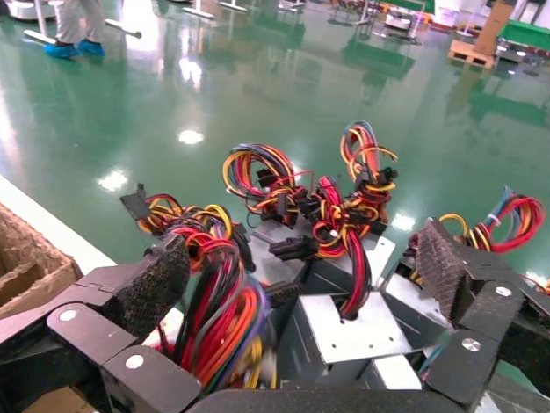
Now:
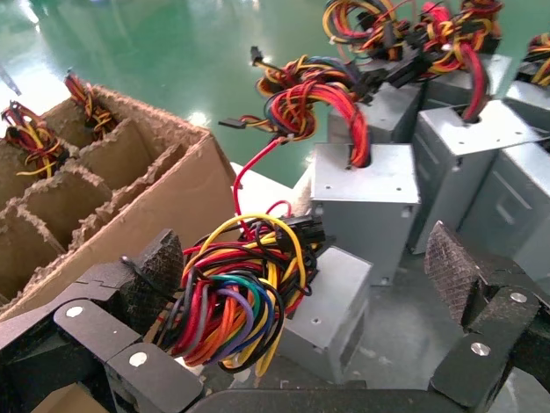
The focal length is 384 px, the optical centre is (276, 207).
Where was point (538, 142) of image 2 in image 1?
[408, 355]
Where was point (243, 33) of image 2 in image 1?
[177, 113]
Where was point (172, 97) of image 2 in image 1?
[86, 160]
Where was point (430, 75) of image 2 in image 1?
[315, 257]
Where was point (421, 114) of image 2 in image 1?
[300, 299]
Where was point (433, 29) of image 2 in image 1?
[325, 208]
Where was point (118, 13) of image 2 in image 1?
[49, 62]
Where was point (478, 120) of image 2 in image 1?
[355, 317]
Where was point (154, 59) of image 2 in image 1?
[75, 116]
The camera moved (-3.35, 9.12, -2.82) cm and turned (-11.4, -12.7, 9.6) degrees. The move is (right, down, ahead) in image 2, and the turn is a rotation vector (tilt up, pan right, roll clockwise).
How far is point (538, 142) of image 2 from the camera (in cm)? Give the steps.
Same point in image 1: (408, 355)
Lens distortion: small
Corrected for the turn = (408, 355) rotated by (11.4, 12.7, -9.6) degrees = (521, 252)
Disparity in y = 252 - 142 = 110 px
Pixels from centre = 252 - 207 = 45 px
Depth = (focal length * move down - pixels from centre * move ahead) / disparity = (384 * 9.12 - 45 * (-2.82)) / 110 = (3502.08 - (-126.9)) / 110 = 3628.98 / 110 = 33.0 cm
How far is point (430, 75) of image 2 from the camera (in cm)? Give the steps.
Same point in image 1: (315, 257)
Lens distortion: small
Corrected for the turn = (315, 257) rotated by (11.4, 12.7, -9.6) degrees = (406, 166)
Disparity in y = 166 - 75 = 91 px
Pixels from centre = 166 - 207 = -41 px
Depth = (focal length * move down - pixels from centre * move ahead) / disparity = (384 * 9.12 - (-41) * (-2.82)) / 91 = (3502.08 - 115.62) / 91 = 3386.46 / 91 = 37.2 cm
